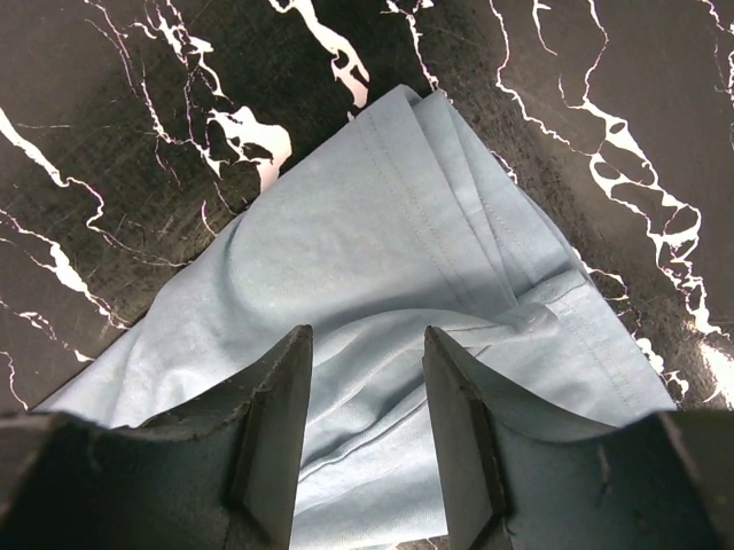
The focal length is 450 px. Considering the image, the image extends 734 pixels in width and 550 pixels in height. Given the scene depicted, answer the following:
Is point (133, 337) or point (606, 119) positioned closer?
point (606, 119)

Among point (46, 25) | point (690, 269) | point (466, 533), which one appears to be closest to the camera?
point (466, 533)

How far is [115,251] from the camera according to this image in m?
0.229

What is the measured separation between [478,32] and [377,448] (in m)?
0.227

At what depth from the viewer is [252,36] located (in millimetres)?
191

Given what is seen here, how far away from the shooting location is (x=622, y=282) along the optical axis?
238 millimetres

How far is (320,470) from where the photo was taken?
0.932ft

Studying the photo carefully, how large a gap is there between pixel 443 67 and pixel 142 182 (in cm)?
15.1

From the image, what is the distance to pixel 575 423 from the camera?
0.071 meters

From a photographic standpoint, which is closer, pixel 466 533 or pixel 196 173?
pixel 466 533

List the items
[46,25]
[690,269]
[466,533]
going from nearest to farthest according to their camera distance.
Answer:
1. [466,533]
2. [46,25]
3. [690,269]

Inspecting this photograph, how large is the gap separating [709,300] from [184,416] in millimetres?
273

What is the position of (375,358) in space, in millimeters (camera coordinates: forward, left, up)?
(229, -2, -40)

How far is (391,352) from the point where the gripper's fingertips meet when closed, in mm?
80

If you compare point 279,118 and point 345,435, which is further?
point 345,435

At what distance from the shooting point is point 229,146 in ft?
0.685

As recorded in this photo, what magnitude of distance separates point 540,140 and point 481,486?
0.585 ft

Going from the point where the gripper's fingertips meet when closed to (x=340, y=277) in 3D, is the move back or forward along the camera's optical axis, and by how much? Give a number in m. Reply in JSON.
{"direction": "forward", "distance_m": 0.074}

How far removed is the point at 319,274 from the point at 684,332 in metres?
0.206

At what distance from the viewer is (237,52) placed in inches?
7.62

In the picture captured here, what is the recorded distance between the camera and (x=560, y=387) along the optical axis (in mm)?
256

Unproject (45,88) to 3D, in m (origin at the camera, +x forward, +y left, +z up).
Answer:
(0.199, 0.146, 0.086)

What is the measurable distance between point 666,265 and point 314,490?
24.8cm

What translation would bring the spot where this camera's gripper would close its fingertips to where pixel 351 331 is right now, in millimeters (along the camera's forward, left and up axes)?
(80, 8, -7)

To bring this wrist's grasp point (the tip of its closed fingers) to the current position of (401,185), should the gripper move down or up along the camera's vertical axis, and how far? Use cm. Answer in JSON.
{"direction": "up", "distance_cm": 6.3}

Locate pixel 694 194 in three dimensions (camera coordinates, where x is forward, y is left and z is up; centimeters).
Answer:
(21.9, -16.0, 4.2)

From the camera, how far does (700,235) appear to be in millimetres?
228
